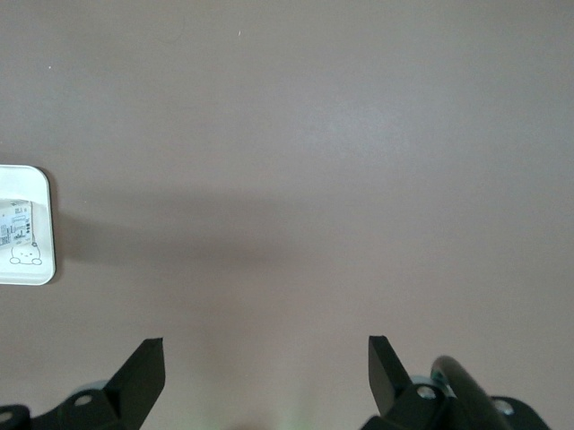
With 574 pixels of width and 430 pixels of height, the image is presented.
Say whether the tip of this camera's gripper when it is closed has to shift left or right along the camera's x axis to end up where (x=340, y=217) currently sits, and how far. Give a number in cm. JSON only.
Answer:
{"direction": "right", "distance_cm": 9.9}

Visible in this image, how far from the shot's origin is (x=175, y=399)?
67.9cm

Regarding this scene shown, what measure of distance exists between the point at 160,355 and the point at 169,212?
492 mm

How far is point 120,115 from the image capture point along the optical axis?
1.916ft

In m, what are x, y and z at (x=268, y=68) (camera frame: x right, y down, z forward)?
(-0.034, -0.241, 0.562)

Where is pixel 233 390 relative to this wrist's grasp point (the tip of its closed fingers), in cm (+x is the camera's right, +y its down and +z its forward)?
(-9.7, 27.8, 50.7)

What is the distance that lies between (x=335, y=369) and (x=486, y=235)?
366 mm

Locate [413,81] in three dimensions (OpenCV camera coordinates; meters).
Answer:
(0.200, -0.218, 0.557)

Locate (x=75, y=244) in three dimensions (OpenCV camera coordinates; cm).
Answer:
(-38.9, 5.1, 62.8)

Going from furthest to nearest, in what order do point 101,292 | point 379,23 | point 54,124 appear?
1. point 101,292
2. point 54,124
3. point 379,23

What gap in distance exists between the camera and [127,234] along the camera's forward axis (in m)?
0.62

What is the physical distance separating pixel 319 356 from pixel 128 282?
381 mm

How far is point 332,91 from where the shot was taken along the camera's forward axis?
565 mm

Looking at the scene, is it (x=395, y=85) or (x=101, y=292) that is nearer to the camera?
(x=395, y=85)

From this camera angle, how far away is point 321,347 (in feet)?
2.12

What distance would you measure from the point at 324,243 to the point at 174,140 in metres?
0.31

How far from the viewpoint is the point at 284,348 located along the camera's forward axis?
2.135ft

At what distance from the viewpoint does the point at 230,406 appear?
67.7cm

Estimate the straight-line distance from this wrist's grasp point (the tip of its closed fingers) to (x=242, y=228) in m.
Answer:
0.46

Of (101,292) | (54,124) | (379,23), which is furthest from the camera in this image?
(101,292)

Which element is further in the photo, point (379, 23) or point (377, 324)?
point (377, 324)

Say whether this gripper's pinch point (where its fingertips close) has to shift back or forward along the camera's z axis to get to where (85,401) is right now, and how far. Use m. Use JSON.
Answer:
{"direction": "back", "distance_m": 0.062}

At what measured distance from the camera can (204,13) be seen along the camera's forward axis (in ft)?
1.81

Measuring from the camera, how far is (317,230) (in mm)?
608

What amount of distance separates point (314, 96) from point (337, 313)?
0.38 m

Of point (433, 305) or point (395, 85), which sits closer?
point (395, 85)

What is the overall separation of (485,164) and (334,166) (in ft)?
0.83
